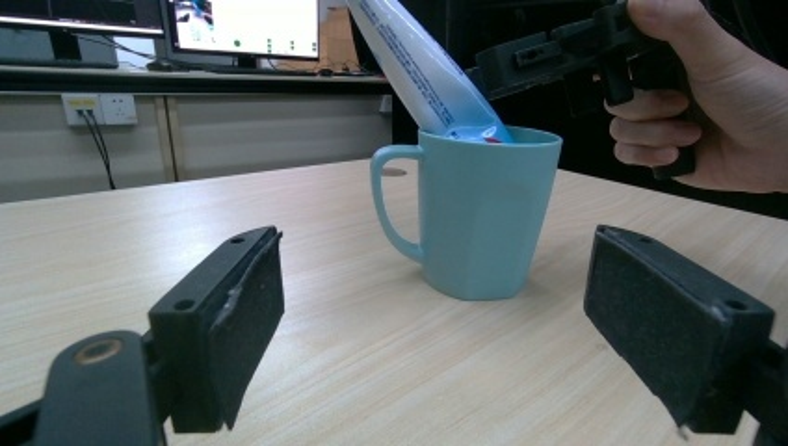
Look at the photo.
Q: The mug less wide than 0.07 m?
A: No.
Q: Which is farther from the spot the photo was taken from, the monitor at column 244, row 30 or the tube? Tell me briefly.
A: the monitor
